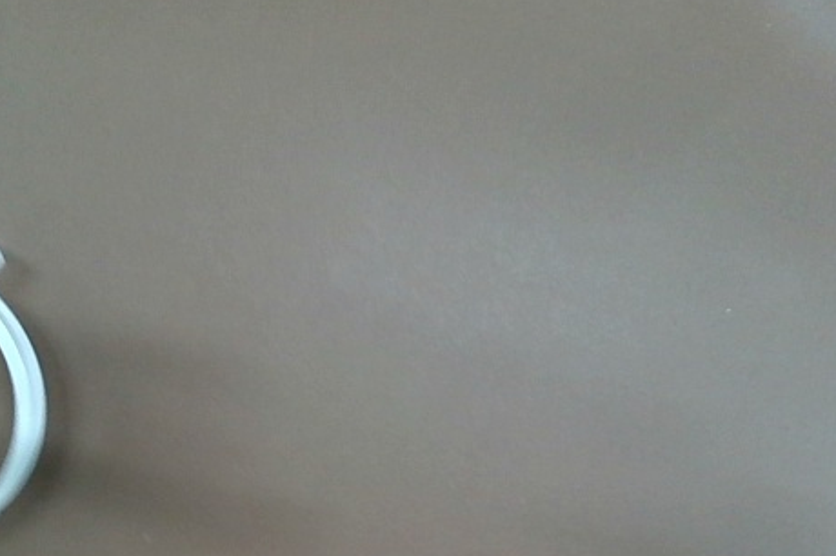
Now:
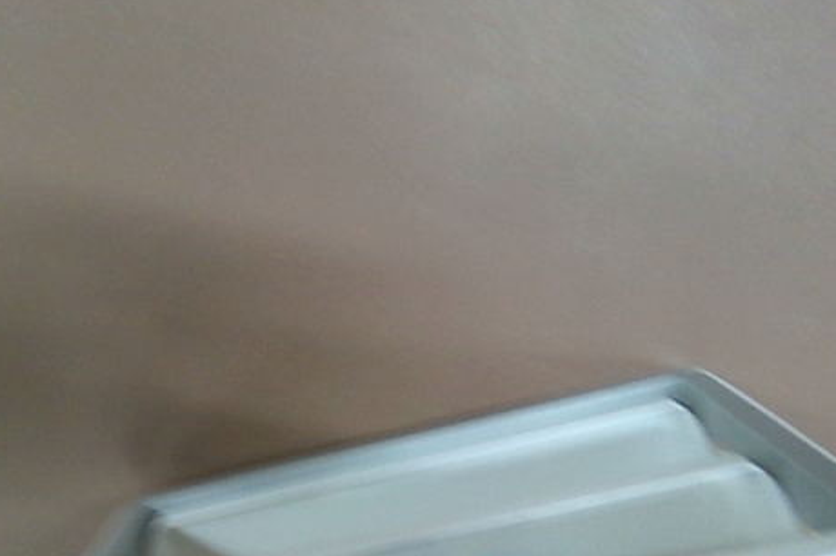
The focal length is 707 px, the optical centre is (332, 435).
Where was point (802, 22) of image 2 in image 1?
out of view
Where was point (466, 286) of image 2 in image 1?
out of view
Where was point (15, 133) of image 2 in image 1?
out of view
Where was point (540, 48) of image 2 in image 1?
out of view
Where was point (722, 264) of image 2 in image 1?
out of view
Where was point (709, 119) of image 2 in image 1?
out of view
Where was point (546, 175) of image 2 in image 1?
out of view
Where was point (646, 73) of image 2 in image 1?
out of view
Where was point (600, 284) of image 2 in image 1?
out of view
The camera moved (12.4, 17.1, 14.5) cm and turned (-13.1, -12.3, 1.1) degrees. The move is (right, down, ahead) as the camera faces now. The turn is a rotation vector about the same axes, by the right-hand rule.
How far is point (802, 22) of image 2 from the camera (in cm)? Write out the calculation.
Same point in image 1: out of view, so can't triangulate
Estimated depth ≈ 26.3 cm
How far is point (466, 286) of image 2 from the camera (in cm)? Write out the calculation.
Same point in image 1: out of view, so can't triangulate
Estimated depth ≈ 31.3 cm
